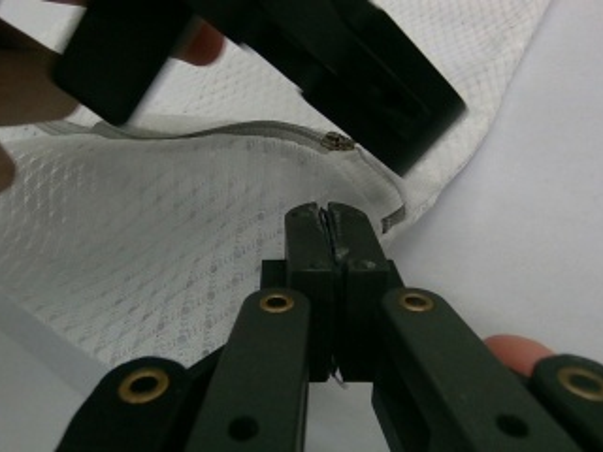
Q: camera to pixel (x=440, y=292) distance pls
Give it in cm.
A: Close to 14.1 cm.
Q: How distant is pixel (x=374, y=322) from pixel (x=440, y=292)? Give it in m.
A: 0.070 m
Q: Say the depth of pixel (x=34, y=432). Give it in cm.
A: About 12.5 cm.
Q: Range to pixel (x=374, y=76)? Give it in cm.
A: Approximately 8.4 cm.
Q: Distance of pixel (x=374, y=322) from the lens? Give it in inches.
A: Approximately 3.1 in.
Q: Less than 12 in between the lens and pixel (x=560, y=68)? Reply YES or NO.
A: YES
